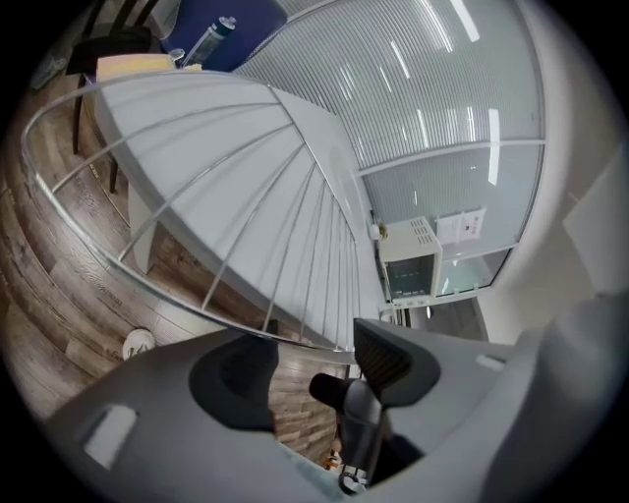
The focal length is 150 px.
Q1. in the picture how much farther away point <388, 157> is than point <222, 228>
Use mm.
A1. about 709 mm

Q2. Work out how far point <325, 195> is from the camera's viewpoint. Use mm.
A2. about 228 mm

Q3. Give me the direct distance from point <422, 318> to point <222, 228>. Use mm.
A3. about 6178 mm

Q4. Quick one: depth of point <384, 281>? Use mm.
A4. about 705 mm

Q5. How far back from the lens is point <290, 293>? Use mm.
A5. about 120 mm

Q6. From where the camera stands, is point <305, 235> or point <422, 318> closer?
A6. point <305, 235>

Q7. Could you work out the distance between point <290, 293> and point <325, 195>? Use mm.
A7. about 168 mm

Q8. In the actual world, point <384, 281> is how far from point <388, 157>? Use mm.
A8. about 749 mm

